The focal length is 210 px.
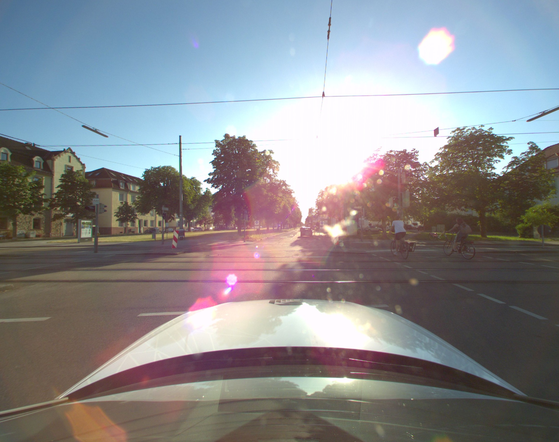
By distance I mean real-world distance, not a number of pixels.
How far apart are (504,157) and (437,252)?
64.9 feet

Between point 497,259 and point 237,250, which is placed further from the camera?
point 237,250

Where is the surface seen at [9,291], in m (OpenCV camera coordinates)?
(-6.23, 1.62, 4.76)

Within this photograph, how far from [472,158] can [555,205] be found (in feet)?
39.1

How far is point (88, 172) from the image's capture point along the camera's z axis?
5405 centimetres

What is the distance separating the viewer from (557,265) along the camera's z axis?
7031 millimetres

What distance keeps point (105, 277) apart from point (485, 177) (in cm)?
2841

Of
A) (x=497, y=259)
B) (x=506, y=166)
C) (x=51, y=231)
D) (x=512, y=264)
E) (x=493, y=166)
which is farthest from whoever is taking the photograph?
(x=51, y=231)

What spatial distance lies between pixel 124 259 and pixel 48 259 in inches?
142

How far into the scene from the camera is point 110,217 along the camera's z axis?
50503 mm

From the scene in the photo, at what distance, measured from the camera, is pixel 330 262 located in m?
8.15

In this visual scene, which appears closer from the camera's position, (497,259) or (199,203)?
(497,259)

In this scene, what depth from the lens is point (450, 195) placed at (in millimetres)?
22353

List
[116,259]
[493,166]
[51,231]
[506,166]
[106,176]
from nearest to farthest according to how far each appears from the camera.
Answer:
[116,259] → [506,166] → [493,166] → [51,231] → [106,176]

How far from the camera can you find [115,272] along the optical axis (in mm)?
6891

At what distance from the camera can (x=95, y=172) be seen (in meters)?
54.2

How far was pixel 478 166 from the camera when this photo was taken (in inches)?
771

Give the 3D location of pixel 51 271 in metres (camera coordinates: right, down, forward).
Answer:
(-7.86, 1.72, 7.08)

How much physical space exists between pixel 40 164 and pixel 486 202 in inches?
2562

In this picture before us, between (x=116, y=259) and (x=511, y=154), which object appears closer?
(x=116, y=259)

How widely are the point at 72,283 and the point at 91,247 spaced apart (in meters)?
15.6

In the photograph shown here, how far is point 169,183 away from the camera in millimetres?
48096

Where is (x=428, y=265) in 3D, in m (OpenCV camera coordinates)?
(5.10, 1.58, 7.34)
